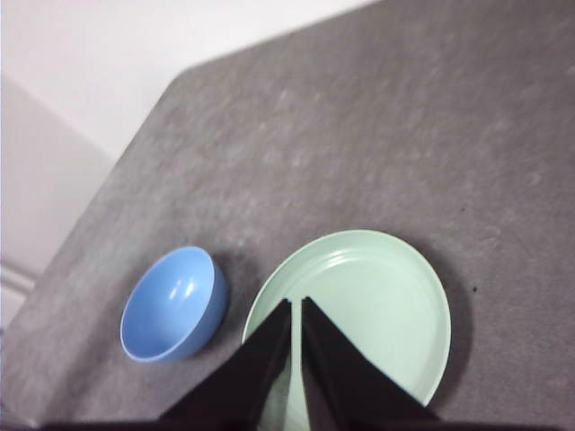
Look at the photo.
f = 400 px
Query: Give the pixel coordinates of a blue bowl.
Result: (172, 303)
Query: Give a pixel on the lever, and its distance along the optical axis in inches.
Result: lever not found
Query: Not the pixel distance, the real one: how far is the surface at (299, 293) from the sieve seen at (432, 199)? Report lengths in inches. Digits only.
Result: no sieve visible
Query: Guess how far the surface at (92, 269) is from the lens. Report lengths in inches. Digits only.
Result: 27.3
Query: which is nearer, the surface at (277, 154) or the green plate seen at (376, 296)
Result: green plate seen at (376, 296)
